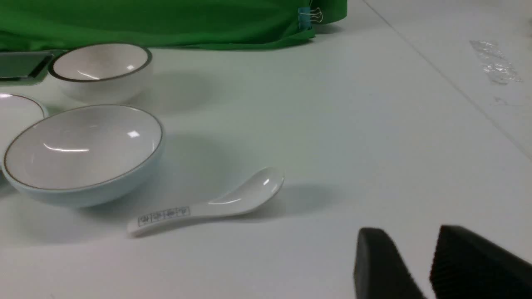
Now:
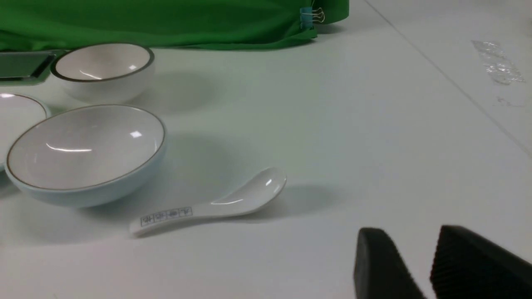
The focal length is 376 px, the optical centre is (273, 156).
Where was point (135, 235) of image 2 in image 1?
[133, 235]
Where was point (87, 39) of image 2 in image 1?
[85, 39]
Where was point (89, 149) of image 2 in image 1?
[87, 149]
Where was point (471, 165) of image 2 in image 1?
[468, 164]
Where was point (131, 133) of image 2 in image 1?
[128, 133]
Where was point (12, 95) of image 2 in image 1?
[10, 95]
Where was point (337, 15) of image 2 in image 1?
[335, 15]
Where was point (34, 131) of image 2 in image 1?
[32, 131]
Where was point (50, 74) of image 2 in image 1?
[47, 74]
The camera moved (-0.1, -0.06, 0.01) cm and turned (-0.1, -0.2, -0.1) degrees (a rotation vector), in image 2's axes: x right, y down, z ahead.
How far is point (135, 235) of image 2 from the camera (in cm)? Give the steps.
Match in image 1: (133, 235)
Lens distortion: small
Corrected for the turn = (133, 235) rotated by (0.1, 0.2, 0.1) degrees = (134, 234)
Parallax in x = 134 − 135 = -1 px, too small to triangulate
Depth by eye ≈ 30.2 cm
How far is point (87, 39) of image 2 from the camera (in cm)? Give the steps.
Match in image 1: (85, 39)
Lens distortion: small
Corrected for the turn = (85, 39) rotated by (0.1, 0.2, 0.1) degrees = (87, 38)
Parallax in y = 38 − 39 = -1 px, too small to triangulate
Depth by eye ≈ 59.4 cm
